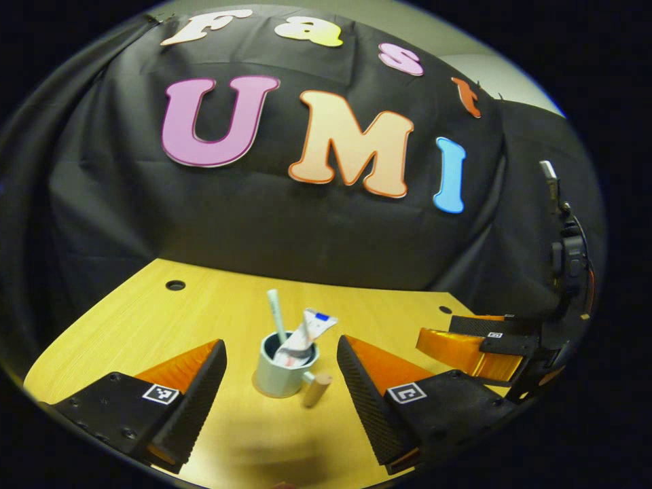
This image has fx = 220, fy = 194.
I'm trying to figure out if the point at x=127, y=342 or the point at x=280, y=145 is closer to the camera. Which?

The point at x=127, y=342.

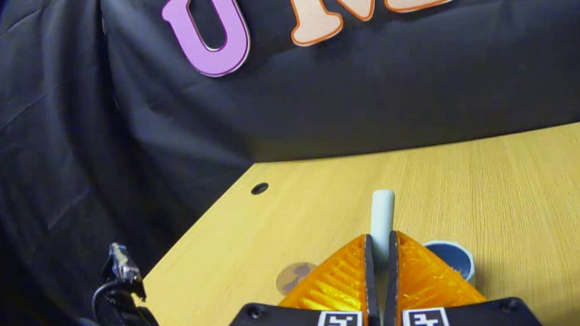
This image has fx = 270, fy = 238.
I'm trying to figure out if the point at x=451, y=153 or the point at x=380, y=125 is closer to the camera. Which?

The point at x=451, y=153.

